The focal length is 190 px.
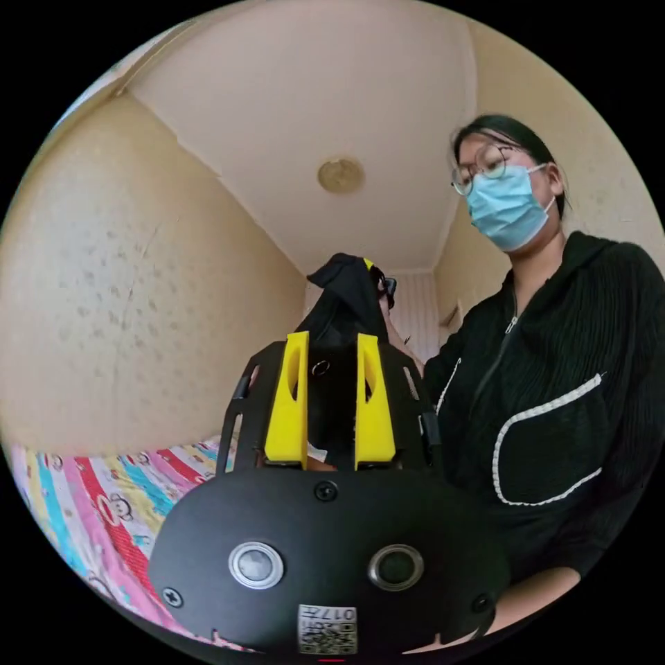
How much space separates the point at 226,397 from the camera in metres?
2.028
